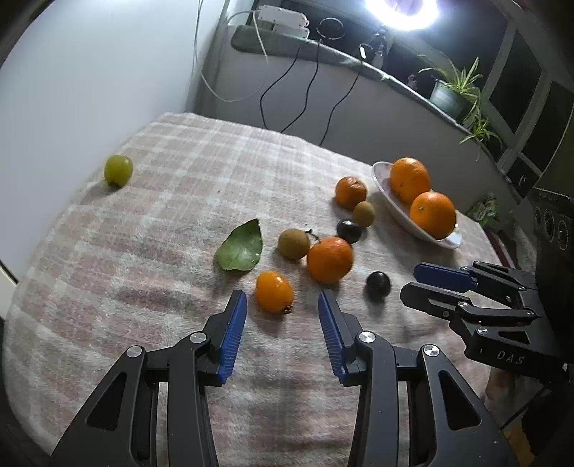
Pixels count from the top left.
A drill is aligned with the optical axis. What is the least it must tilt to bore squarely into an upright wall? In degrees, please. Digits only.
44

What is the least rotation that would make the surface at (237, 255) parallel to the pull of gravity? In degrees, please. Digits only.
84

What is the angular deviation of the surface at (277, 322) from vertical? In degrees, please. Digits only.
90

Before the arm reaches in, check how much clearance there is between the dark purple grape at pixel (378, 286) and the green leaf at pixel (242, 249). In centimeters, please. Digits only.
9.2

